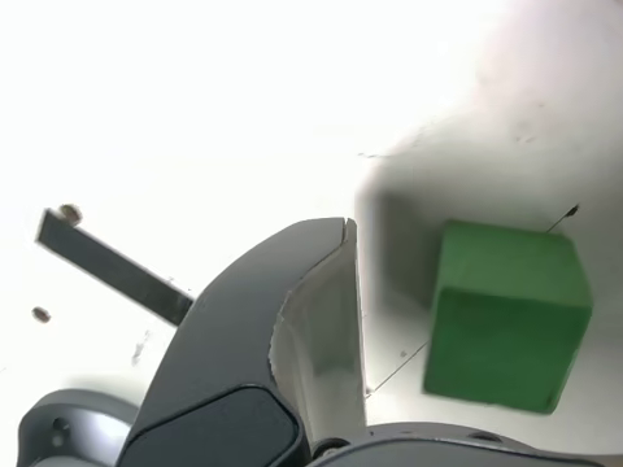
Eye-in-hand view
> Looking at the green cube, how wide is it?
(1) 38 mm
(2) 17 mm
(3) 58 mm
(4) 25 mm
(1) 38 mm
